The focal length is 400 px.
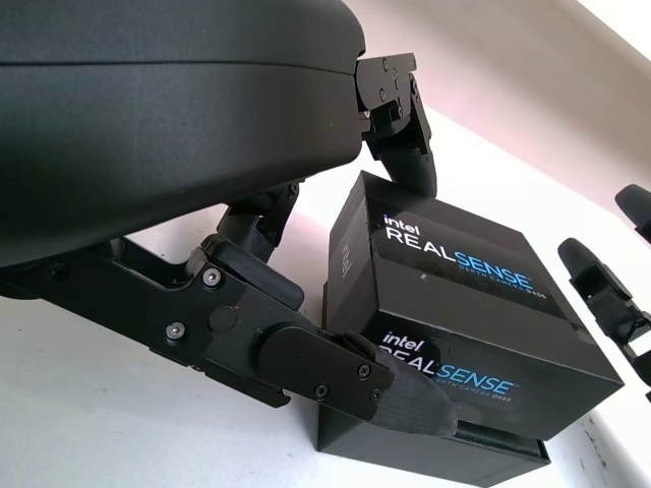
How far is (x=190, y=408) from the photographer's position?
0.145 metres

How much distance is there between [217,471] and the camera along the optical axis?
0.136 metres

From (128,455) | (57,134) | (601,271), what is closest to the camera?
(57,134)

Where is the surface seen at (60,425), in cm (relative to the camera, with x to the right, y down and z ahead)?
(-8.1, 5.7, 12.2)

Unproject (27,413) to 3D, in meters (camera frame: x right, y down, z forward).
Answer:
(-0.090, 0.052, 0.119)

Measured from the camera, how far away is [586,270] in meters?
0.318

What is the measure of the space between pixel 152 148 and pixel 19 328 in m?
0.123

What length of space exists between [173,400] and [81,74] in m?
0.128

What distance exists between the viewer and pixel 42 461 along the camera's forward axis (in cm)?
11.4

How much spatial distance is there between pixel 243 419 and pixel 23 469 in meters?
0.068

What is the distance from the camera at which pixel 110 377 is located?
5.45 inches

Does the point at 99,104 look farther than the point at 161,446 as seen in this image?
No

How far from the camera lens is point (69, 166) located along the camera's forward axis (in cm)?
4.6

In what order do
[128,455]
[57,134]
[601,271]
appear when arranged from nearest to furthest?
[57,134] → [128,455] → [601,271]

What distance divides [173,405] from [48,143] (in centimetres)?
12.3

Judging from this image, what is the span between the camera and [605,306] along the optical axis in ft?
0.966

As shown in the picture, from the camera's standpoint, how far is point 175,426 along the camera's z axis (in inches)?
5.45

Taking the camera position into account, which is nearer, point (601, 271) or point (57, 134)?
point (57, 134)

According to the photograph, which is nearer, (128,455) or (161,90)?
(161,90)

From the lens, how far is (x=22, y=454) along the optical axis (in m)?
0.113

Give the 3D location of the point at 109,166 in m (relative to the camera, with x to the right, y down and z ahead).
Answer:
(-0.027, -0.009, 0.049)
